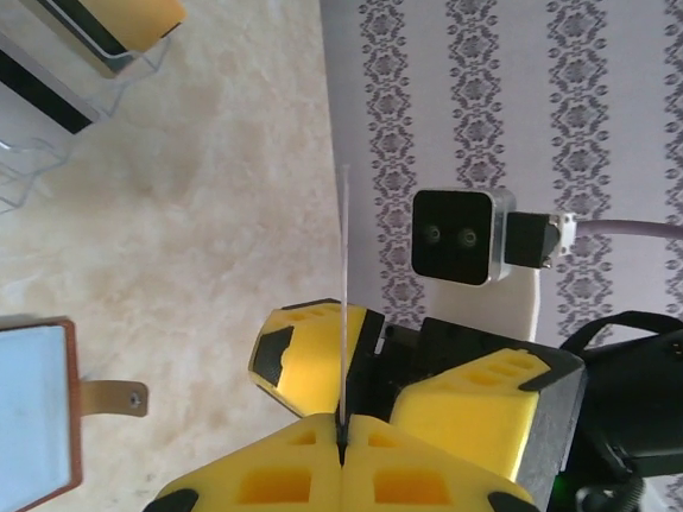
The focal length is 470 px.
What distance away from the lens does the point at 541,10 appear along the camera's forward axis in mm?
641

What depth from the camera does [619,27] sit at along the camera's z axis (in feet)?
2.00

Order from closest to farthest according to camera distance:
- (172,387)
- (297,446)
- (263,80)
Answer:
1. (297,446)
2. (172,387)
3. (263,80)

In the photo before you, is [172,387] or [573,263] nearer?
[172,387]

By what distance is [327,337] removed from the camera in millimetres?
192

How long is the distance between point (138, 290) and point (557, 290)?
0.57 metres

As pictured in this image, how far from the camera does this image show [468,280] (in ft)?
0.65

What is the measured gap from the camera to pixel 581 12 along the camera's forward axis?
0.62 m

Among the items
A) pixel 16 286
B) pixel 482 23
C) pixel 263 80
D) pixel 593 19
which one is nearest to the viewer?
pixel 16 286

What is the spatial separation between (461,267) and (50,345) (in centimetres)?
23.5

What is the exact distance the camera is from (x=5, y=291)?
25.4cm

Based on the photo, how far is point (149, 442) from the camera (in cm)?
34.3

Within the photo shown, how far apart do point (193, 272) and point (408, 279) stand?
1.387 feet

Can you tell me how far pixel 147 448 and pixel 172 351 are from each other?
0.07 metres

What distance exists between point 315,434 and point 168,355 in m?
0.32

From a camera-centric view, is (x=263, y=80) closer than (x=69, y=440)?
No

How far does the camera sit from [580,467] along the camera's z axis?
24.6 cm

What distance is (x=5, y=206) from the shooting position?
0.844 feet

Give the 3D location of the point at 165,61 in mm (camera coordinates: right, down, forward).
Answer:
(-143, -159, 383)

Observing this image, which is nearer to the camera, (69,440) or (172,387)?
(69,440)

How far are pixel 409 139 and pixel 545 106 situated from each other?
19.6cm

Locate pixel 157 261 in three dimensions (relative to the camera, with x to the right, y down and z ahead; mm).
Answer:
(-143, 5, 363)

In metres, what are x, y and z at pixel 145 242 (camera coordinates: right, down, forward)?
(-0.148, -0.010, 0.352)
